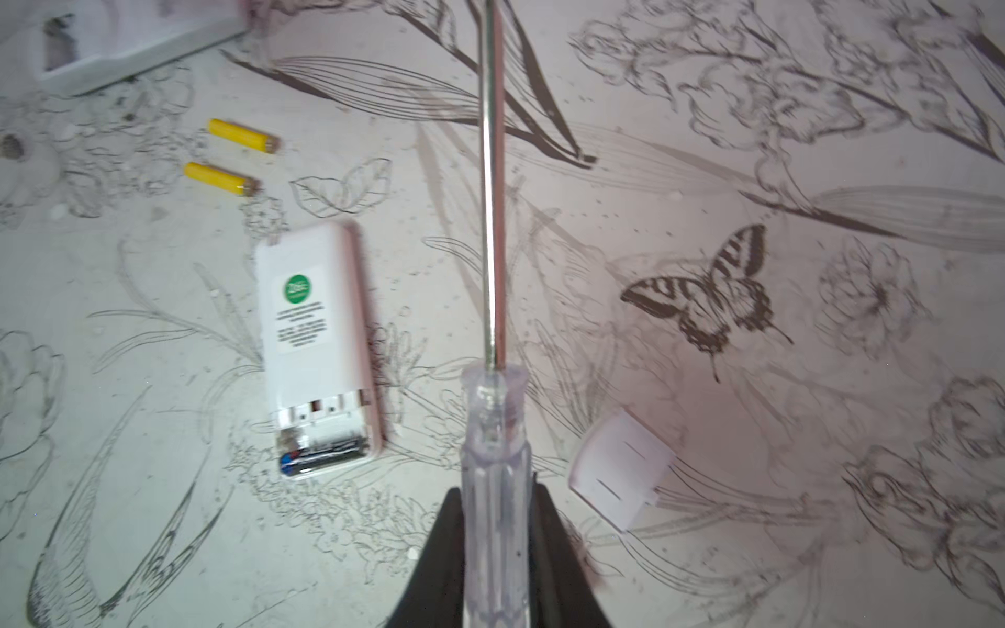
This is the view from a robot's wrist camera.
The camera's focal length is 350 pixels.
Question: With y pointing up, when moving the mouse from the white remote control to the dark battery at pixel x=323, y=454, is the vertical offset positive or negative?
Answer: Negative

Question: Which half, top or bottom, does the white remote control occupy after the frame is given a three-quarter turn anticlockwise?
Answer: Top

